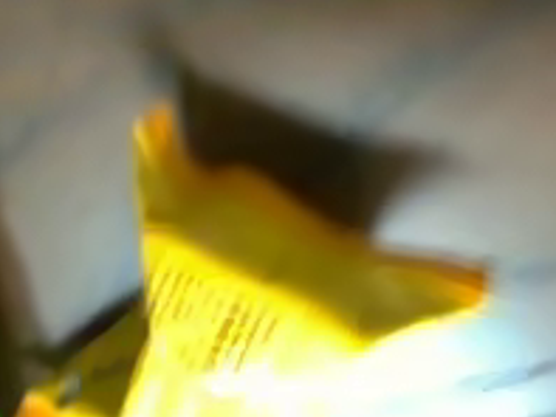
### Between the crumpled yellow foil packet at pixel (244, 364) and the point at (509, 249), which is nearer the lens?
the crumpled yellow foil packet at pixel (244, 364)

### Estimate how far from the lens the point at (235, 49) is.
16.7 cm

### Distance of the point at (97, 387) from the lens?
17.2 cm

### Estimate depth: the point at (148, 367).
15.2 cm

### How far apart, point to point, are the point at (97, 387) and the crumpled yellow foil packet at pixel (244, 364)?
3.8 cm

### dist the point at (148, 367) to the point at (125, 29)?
6.2 cm

